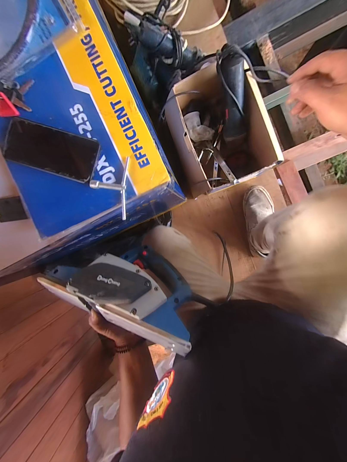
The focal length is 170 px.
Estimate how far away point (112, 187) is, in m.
0.291
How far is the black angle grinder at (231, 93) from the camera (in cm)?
52.4
